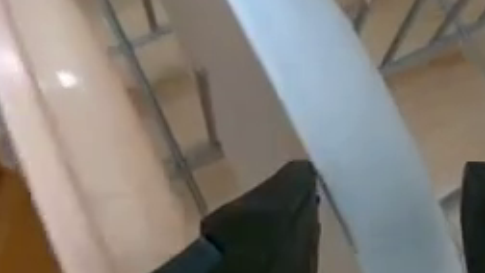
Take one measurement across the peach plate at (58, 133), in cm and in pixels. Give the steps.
Physical size ≈ 2.5 cm
Opposite edges: (12, 139), (126, 91)
Apparent size = sqrt((126 - 12)^2 + (139 - 91)^2) = 124 px
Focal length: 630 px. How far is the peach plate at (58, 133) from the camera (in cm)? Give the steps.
Depth = focal length * physical size / apparent size = 630 * 2.5 / 124 = 12.7 cm
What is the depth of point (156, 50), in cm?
33.8
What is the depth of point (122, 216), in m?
0.12
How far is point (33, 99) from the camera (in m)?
0.13
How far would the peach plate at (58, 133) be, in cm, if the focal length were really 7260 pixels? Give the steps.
Depth = focal length * physical size / apparent size = 7260 * 2.5 / 124 = 146.4 cm
